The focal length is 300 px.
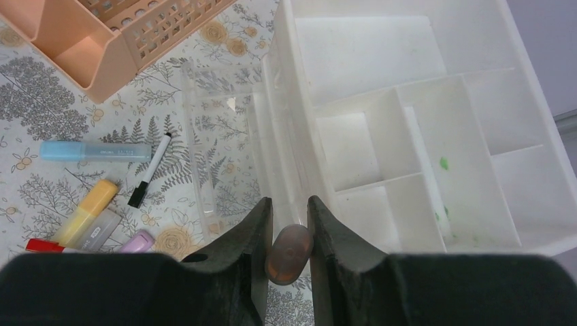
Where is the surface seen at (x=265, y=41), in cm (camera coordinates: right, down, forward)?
(-4.2, -19.9, 46.7)

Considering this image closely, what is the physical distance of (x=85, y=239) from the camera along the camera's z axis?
0.33m

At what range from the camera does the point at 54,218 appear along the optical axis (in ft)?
1.12

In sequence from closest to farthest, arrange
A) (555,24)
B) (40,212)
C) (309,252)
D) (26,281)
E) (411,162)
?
(26,281)
(309,252)
(411,162)
(40,212)
(555,24)

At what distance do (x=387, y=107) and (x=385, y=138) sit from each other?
0.02 m

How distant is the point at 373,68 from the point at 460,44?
0.08 meters

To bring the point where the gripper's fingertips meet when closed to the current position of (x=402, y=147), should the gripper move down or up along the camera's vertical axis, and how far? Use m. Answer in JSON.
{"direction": "up", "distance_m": 0.032}

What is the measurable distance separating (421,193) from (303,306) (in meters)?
0.27

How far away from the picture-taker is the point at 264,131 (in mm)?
354

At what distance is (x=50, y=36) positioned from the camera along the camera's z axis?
0.35 metres

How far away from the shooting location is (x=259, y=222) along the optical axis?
0.10 metres

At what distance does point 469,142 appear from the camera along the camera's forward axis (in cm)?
22.0

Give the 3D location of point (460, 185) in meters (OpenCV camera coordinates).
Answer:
(0.130, 0.015, 0.225)

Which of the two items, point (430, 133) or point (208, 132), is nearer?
point (430, 133)

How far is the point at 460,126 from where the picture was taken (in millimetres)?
225

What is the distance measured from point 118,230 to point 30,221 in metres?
0.09

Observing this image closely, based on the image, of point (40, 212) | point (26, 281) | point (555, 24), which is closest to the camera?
point (26, 281)

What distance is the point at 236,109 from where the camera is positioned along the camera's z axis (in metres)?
0.43

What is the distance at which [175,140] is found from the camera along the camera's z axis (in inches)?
15.63

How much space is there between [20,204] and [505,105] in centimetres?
50.4

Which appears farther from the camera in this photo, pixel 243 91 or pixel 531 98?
pixel 243 91

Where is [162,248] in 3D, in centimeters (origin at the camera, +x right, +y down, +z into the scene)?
(-16.0, 10.2, 36.5)

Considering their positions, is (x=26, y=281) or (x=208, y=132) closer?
(x=26, y=281)

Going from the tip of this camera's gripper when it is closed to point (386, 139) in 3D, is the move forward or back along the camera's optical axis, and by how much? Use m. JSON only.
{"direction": "forward", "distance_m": 0.074}

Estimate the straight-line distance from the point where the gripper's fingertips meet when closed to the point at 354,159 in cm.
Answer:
10.0

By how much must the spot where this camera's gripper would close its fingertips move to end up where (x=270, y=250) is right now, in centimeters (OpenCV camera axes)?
(-0.7, 1.5, -3.3)

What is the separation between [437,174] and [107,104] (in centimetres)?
39.8
